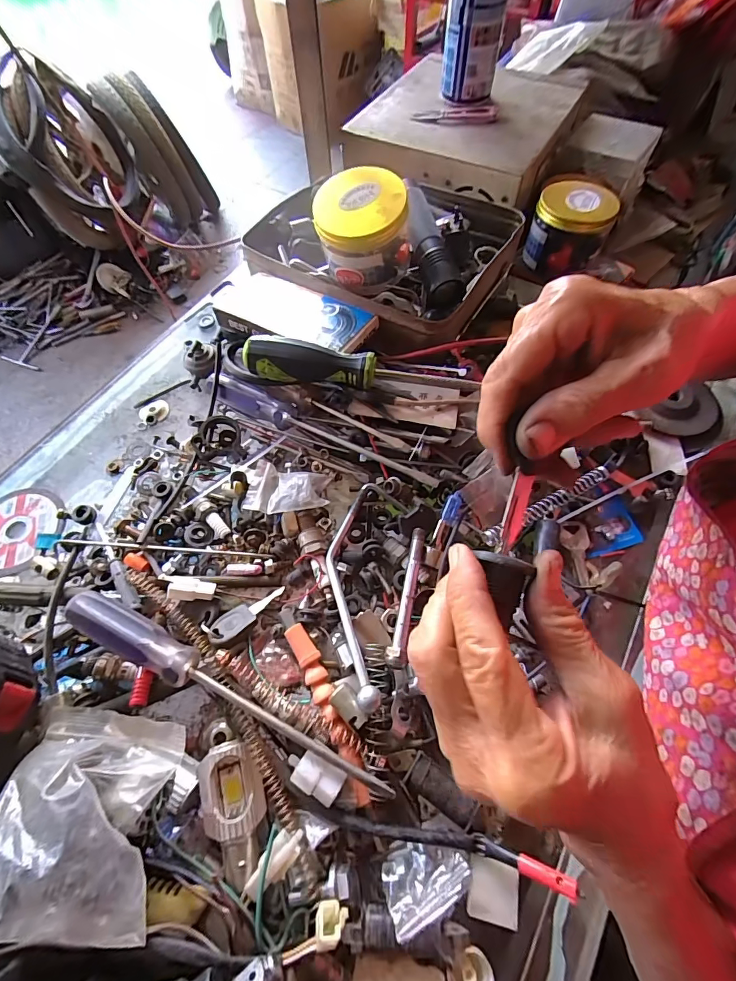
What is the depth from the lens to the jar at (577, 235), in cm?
46.8
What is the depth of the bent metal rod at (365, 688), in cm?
29.9
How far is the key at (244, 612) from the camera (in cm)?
30.0
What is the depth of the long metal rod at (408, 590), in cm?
29.1
